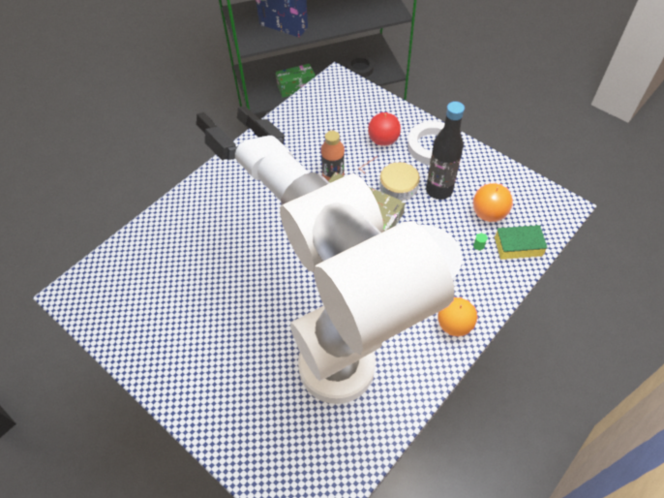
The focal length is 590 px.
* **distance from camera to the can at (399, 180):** 1248 mm.
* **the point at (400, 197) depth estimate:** 1247 mm.
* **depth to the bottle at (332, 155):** 1227 mm.
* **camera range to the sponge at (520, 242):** 1155 mm.
